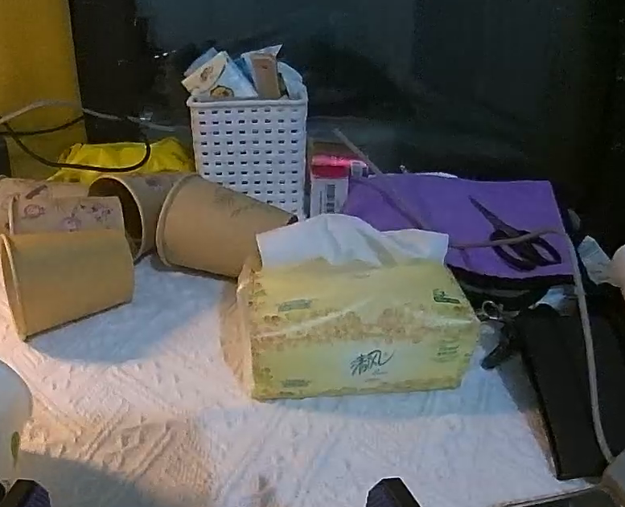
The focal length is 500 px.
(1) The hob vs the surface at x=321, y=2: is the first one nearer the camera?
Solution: not in this picture
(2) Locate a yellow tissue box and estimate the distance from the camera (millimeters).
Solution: x=355, y=326, 239 millimeters
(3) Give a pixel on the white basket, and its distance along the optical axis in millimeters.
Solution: x=251, y=151, 417 millimeters
